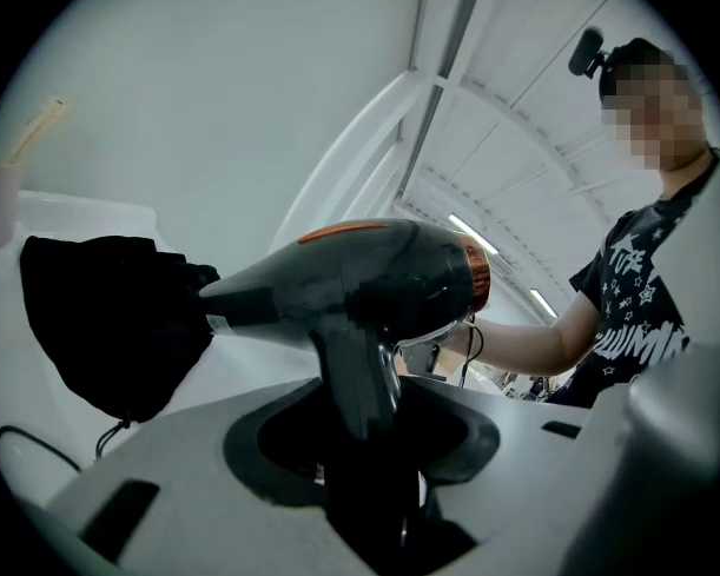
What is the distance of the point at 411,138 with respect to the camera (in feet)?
5.658

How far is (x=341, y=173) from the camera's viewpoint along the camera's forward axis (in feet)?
3.219

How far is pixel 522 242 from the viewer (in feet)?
7.897

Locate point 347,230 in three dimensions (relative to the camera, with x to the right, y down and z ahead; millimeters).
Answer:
(-7, -32, 96)

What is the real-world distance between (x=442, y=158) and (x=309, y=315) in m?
2.942

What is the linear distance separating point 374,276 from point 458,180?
121.81 inches

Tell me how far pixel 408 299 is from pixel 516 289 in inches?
189.56

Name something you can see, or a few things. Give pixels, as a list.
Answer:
- bag (112,315)

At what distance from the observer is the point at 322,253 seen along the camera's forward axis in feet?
0.304

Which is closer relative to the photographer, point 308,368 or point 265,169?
point 308,368

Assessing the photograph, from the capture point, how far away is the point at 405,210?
11.911ft

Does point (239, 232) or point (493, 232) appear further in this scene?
point (493, 232)

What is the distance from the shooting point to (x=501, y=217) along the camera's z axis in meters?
2.302

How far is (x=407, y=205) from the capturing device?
3.624 metres

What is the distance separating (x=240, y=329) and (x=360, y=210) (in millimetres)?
2051

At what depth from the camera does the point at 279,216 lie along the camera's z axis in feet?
3.280

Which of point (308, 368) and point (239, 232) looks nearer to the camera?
point (308, 368)

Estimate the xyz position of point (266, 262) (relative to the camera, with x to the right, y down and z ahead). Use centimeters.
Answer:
(-5.7, -1.6, 10.2)
